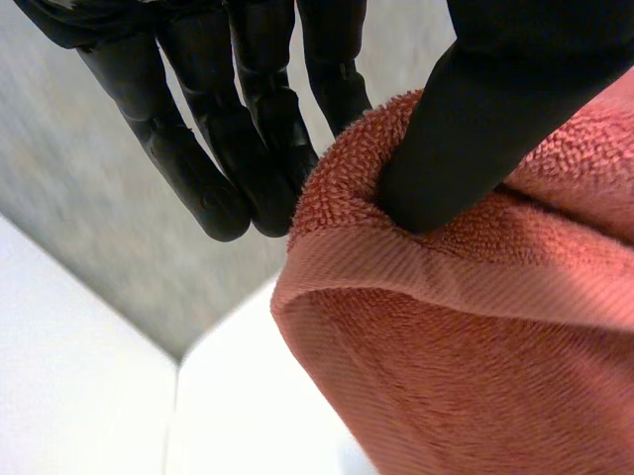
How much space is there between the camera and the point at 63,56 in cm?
50.7

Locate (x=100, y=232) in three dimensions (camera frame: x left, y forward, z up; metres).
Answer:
(0.333, 0.593, 0.013)

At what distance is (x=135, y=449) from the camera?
44.6 centimetres

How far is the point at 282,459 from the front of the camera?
360mm

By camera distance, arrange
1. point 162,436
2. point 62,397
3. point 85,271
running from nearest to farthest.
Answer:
point 62,397
point 162,436
point 85,271

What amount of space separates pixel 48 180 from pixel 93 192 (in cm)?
5.8

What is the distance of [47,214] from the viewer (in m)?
0.561

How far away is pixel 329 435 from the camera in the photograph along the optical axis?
0.348 m

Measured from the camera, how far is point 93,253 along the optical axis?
600 mm

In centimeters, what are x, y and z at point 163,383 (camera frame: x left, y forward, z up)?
(23.4, 58.7, -21.7)

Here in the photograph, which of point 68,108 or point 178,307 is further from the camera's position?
point 178,307

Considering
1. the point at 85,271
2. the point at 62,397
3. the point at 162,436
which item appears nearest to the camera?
the point at 62,397

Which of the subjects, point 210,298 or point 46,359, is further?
point 210,298

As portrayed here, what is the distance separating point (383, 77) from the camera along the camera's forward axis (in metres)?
0.677

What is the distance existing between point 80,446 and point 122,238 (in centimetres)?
31.0

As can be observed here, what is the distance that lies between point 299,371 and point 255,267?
0.914ft

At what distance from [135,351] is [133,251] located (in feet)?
0.509

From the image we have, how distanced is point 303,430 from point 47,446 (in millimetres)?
242

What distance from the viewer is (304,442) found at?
14.15 inches

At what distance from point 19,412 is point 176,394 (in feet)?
0.805

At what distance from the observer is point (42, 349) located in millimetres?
437

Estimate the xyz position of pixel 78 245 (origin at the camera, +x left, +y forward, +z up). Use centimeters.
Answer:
(36.5, 58.9, -0.8)
